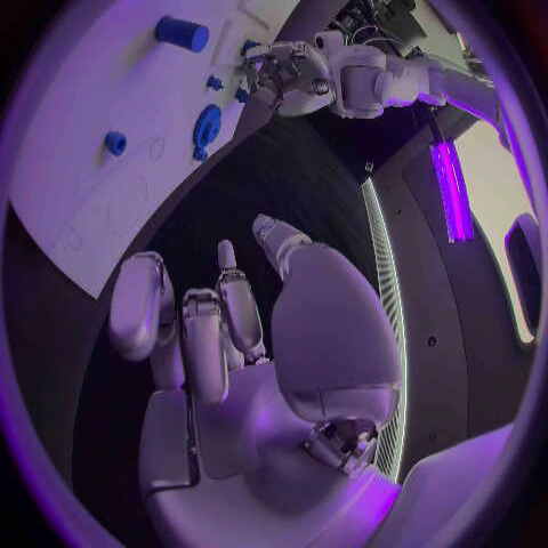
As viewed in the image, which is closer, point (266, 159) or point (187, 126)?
point (187, 126)

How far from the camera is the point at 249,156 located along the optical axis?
0.945m

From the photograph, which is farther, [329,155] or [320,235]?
[329,155]

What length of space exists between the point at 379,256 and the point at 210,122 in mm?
1832

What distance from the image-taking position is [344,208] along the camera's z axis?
1446mm

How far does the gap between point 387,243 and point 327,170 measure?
95.5cm

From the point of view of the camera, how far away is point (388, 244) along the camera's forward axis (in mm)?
1389

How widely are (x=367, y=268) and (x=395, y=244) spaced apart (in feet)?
1.446

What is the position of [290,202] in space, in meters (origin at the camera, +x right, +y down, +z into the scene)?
(0.147, -0.396, 1.016)

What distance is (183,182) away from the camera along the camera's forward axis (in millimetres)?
256

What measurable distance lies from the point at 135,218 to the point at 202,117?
14.9cm

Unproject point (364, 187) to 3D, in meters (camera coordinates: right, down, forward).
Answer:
(1.550, -1.121, 2.062)

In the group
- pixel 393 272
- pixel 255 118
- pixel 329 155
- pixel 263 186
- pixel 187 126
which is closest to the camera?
pixel 187 126

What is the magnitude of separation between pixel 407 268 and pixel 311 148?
56.85 inches

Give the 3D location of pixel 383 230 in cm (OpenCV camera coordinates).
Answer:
(136.9, -42.4, 152.2)

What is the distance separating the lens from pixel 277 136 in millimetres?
1229

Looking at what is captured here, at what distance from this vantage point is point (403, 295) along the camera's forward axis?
1.074 m

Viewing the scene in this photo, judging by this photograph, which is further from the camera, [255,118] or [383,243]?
[383,243]

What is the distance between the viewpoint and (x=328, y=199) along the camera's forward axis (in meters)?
1.315

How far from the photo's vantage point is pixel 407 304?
1015 mm

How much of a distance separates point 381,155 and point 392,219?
3.550ft

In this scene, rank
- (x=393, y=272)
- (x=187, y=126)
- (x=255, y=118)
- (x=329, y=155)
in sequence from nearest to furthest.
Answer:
(x=187, y=126), (x=255, y=118), (x=393, y=272), (x=329, y=155)

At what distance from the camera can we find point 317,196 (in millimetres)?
1229
